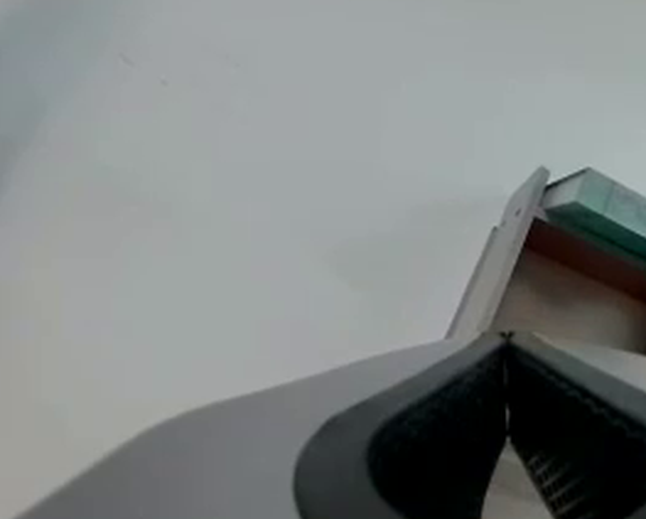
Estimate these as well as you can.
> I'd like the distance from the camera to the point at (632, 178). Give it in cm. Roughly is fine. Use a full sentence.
In camera coordinates, the point at (632, 178) has a depth of 42 cm.
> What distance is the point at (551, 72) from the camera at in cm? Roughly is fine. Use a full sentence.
The depth at the point at (551, 72) is 47 cm.
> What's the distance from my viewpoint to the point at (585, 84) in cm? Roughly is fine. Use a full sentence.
Seen from the camera, the point at (585, 84) lies at a depth of 45 cm.
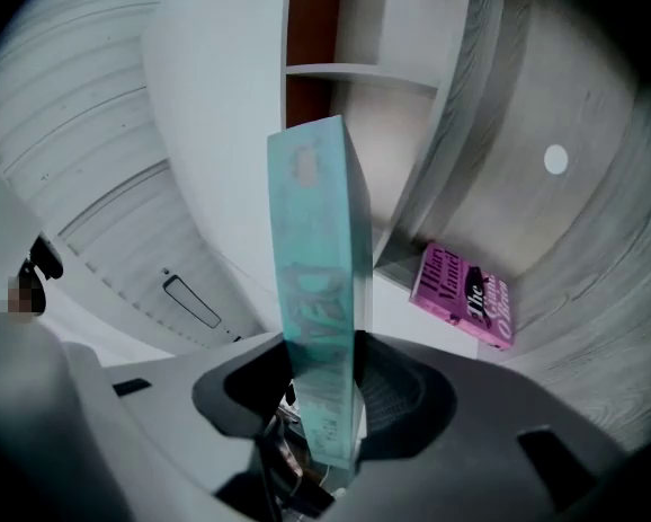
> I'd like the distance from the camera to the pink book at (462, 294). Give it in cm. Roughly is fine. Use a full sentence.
In camera coordinates, the pink book at (462, 294) has a depth of 27 cm.
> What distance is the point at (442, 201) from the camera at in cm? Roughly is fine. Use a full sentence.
The depth at the point at (442, 201) is 28 cm.
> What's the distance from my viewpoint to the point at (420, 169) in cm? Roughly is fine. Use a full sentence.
Seen from the camera, the point at (420, 169) lies at a depth of 17 cm.
